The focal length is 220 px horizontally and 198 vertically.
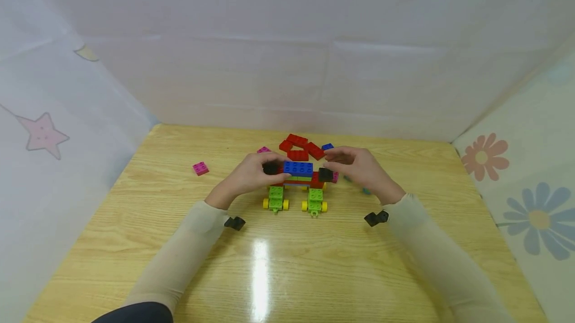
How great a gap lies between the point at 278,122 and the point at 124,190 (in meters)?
0.456

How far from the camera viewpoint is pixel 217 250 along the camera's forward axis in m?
0.478

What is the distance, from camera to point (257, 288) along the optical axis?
1.422 ft

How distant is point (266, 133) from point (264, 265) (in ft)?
1.374

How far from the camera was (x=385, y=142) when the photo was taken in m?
0.679

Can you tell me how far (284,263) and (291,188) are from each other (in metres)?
0.202

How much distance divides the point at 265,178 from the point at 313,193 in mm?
131

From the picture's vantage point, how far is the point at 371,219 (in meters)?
0.449

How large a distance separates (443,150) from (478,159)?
9.6cm

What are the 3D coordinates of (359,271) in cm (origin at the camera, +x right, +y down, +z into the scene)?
(15.3, 25.9, 45.5)

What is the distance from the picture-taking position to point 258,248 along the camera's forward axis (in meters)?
0.476

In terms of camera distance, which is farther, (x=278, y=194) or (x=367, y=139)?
(x=367, y=139)

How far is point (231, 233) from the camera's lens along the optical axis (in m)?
0.501

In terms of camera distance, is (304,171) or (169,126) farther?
(169,126)

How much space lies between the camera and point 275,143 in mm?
672

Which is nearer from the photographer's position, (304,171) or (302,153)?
(304,171)

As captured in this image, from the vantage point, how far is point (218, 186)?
16.77 inches

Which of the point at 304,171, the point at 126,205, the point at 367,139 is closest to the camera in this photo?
the point at 304,171

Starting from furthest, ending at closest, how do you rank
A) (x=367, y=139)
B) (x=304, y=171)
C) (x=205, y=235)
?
1. (x=367, y=139)
2. (x=304, y=171)
3. (x=205, y=235)

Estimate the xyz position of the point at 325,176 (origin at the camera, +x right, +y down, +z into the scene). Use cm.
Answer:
(8.7, 3.8, 48.4)

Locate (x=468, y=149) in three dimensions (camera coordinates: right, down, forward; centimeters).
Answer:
(54.9, -4.1, 63.8)

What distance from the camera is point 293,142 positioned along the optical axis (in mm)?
664

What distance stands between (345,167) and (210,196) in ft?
0.905
